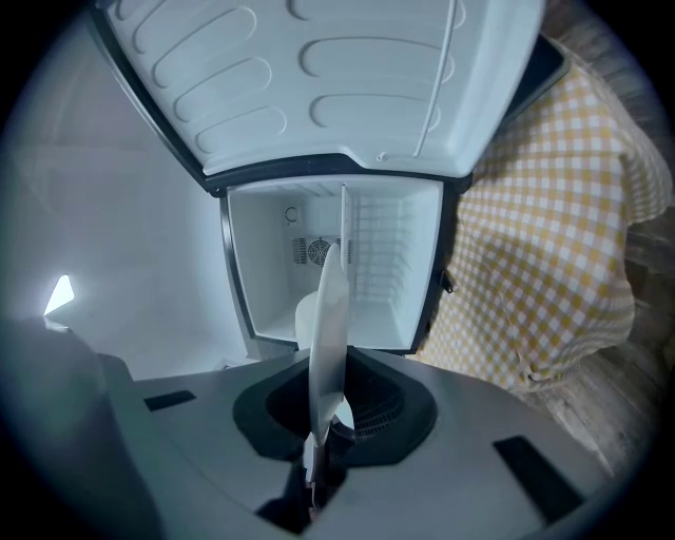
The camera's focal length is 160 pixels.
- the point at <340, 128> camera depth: 0.146 metres
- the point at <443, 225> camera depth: 0.248 metres
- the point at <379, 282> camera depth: 0.516 metres
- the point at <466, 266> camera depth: 0.228 metres
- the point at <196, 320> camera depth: 1.696 metres
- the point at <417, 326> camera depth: 0.328 metres
